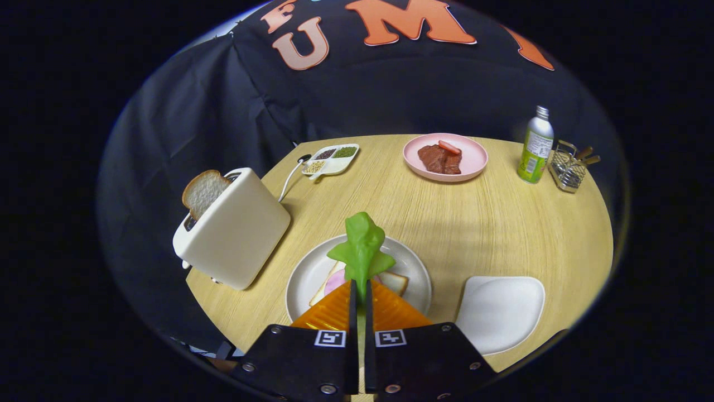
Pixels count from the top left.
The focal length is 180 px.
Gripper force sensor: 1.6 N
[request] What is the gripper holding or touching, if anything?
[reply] It is holding a green, leafy piece that looks like lettuce.
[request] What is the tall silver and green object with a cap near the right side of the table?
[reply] It is a bottle.
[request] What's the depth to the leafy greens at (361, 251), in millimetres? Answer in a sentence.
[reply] The image puts the leafy greens at (361, 251) at a depth of 148 mm.
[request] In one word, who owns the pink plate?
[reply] Unknown
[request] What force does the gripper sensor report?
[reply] 1.6 N
